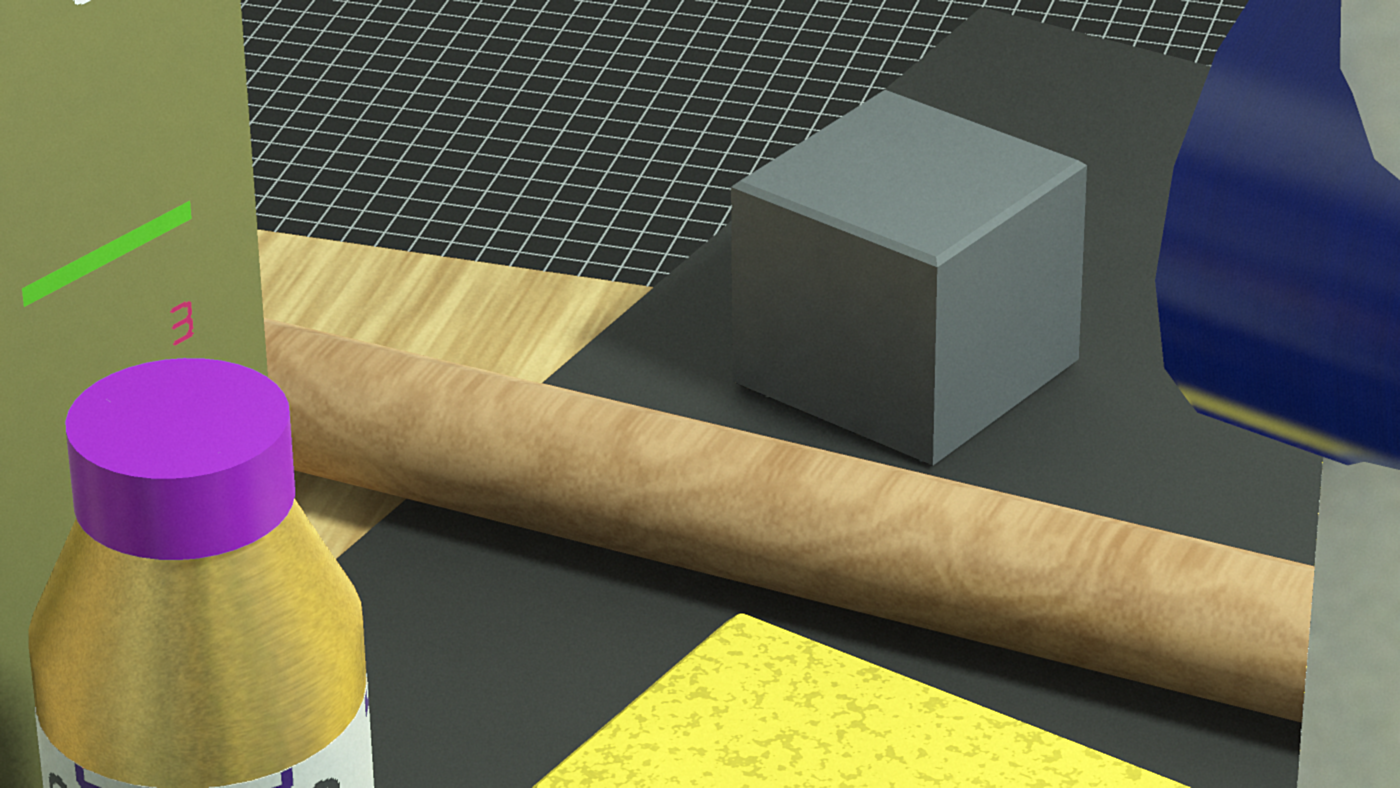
line length the bottle seen at [195, 598] to the point at [646, 516] (inches) = 6.5
depth of the bottle seen at [195, 598] (inches) = 23.2
the block seen at [907, 274] depth from viewpoint (inches) = 30.1
the point at [405, 117] distance to camera (inches) = 107.2
distance from camera to the point at [514, 596] (inches) = 29.6
